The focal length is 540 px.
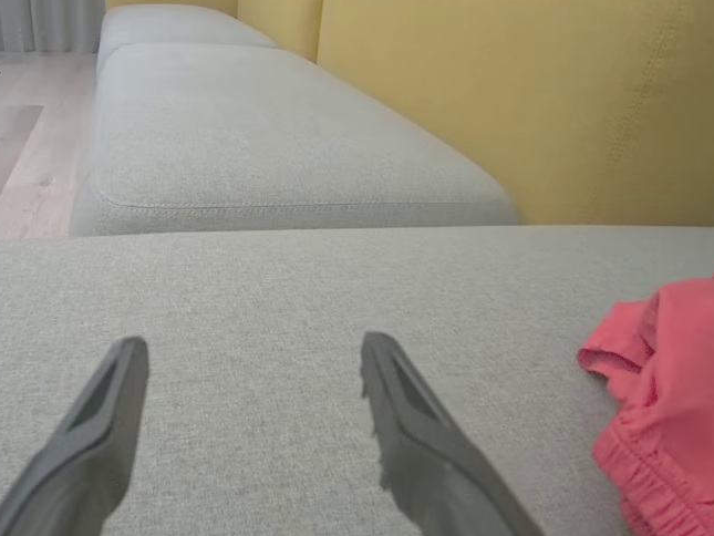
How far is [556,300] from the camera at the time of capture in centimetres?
39.6

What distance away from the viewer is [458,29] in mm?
947

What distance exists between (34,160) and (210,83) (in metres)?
0.920

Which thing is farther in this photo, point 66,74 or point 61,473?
point 66,74

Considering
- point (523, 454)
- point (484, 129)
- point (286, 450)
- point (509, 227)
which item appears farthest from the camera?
point (484, 129)

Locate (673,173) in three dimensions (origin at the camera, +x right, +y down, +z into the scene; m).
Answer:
(0.368, -0.110, 0.718)

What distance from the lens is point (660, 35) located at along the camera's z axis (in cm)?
65.1

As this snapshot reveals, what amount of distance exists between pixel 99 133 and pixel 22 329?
56.9cm

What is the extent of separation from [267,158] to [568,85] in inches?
15.10

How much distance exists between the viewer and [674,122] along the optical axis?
0.685 meters

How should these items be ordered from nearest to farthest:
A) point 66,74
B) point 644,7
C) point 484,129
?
1. point 644,7
2. point 484,129
3. point 66,74

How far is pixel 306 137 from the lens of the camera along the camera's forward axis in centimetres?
73.3

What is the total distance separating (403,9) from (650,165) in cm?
62.4

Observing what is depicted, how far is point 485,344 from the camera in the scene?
1.094 feet

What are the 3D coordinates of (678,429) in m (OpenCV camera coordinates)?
(0.115, 0.059, 0.213)

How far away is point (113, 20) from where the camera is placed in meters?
2.039

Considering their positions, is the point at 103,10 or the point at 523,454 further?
the point at 103,10

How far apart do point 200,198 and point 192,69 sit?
0.616 meters

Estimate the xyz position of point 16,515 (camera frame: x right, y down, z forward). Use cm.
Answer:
(-4.2, 3.1, 5.8)

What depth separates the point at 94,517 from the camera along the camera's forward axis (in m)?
0.069

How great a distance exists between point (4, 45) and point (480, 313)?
374.3 cm

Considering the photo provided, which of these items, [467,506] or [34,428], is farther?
[34,428]

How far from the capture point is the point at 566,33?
741 millimetres
